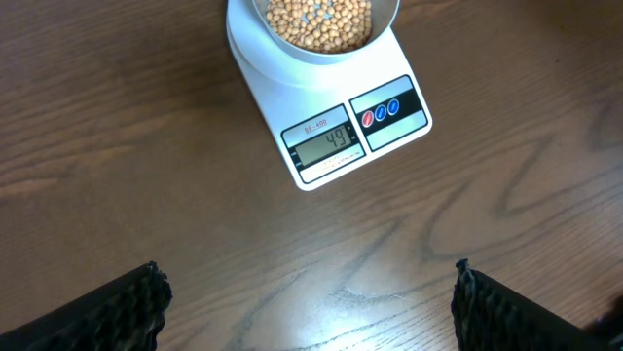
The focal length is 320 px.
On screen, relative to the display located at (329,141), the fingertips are lower.
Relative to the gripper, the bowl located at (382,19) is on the right.
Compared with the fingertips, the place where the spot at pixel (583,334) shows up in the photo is lower.
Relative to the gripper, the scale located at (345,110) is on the right.
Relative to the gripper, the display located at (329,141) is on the right.
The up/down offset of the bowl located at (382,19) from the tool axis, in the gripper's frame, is 2.9 inches up.
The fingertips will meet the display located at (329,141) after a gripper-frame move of 0.6 inches right, 1.3 inches down and 8.5 inches forward.
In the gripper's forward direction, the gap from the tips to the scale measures 9.1 inches.
